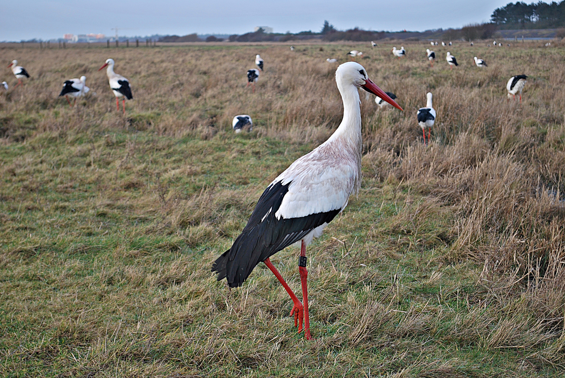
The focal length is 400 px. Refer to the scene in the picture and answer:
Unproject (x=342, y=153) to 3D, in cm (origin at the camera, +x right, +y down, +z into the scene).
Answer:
(46, -27, 300)

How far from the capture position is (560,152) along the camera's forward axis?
18.8 feet

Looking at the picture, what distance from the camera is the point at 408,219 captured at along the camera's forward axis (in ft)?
14.3

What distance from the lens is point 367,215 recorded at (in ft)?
15.3

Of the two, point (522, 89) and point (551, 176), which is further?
point (522, 89)

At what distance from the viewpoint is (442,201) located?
4.81 m

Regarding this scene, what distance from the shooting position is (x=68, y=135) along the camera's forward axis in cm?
756

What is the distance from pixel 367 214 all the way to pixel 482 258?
139 centimetres

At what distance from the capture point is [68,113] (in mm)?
8797

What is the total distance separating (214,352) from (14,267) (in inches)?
88.9

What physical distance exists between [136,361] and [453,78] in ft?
40.3

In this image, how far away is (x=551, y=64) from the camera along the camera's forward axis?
49.3 feet

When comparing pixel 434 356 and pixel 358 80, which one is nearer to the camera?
pixel 434 356

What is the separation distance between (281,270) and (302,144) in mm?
3918

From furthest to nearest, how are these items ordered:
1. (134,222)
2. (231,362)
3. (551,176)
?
1. (551,176)
2. (134,222)
3. (231,362)

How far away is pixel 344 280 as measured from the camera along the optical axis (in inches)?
134

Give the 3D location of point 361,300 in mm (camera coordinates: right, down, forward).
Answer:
(631, 886, 3160)

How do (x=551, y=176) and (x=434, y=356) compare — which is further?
(x=551, y=176)

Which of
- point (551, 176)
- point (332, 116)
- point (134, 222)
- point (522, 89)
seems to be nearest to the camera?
point (134, 222)

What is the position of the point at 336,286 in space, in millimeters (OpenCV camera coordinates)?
(457, 828, 3379)

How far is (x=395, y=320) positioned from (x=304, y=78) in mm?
10624

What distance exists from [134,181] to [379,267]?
145 inches

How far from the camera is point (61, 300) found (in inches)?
125
